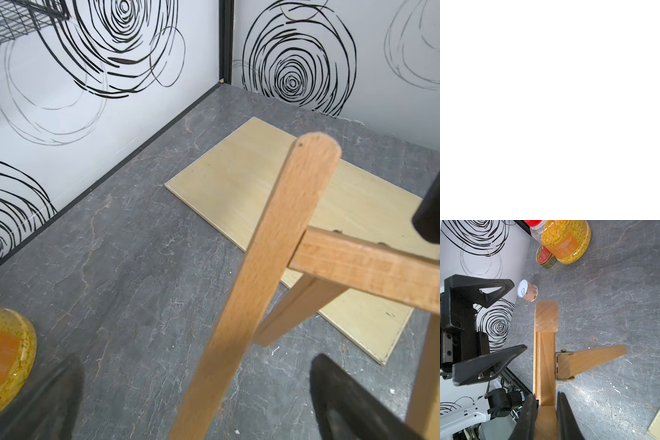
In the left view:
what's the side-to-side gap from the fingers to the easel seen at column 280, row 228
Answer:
About 3.5 cm right.
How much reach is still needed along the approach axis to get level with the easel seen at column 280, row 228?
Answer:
3.2 cm.
